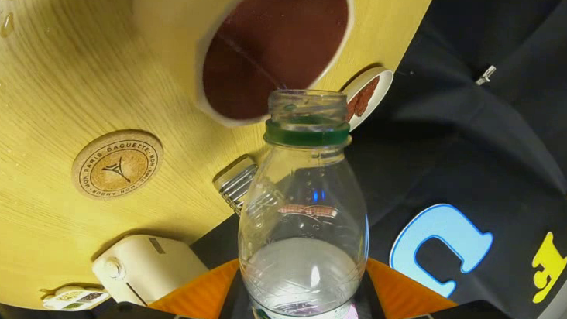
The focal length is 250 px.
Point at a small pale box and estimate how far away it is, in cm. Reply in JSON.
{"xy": [147, 267], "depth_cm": 24.7}
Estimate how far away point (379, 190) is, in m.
0.658
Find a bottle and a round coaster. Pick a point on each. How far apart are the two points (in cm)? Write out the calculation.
Bottle: at (302, 238), depth ≈ 9.3 cm
Round coaster: at (116, 164), depth ≈ 19.4 cm
Gap in the image plane ≈ 18.0 cm
Depth gap = 19.4 - 9.3 = 10.1 cm
Straight-line distance = √(gap in the image plane² + depth gap²) = √(18.0² + 10.1²) = 20.6 cm
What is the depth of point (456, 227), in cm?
61.6
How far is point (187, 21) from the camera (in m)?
0.064
